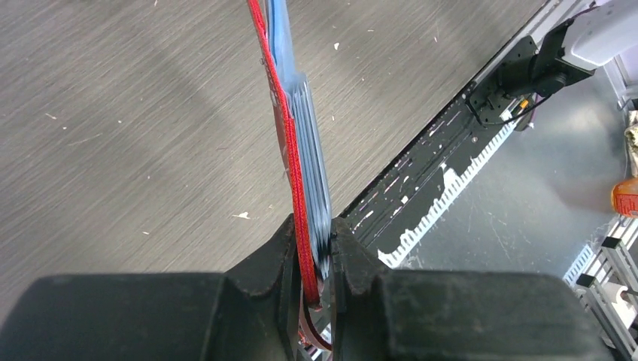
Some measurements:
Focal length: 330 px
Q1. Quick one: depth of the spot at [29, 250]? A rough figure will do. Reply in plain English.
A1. Its depth is about 361 mm.

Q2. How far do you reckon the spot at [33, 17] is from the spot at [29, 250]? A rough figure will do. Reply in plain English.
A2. ~257 mm

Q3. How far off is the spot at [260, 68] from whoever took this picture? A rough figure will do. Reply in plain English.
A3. I'd say 441 mm.

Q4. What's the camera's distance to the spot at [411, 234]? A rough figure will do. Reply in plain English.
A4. Estimated at 542 mm.

